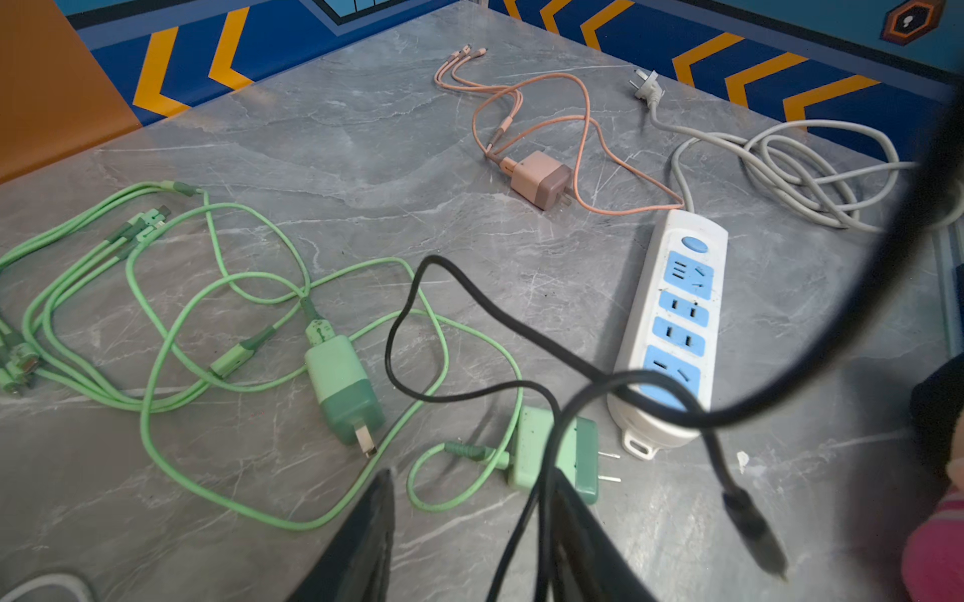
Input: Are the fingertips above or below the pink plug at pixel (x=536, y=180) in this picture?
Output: below
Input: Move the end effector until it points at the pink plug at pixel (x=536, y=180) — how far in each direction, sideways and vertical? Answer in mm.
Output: 59 to the right; 35 up
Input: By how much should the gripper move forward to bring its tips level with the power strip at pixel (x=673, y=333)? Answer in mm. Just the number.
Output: 129
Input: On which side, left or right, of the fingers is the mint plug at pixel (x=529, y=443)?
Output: right
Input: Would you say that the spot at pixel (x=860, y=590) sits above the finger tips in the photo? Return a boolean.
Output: false
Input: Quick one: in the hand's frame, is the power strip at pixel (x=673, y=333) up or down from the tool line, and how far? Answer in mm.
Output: 36 down
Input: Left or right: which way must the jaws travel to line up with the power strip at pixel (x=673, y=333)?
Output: right
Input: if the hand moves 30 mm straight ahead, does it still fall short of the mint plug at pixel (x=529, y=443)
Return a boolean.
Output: true
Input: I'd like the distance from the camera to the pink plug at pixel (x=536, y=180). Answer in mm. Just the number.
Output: 309
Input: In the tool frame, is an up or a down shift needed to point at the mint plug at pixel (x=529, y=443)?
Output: down
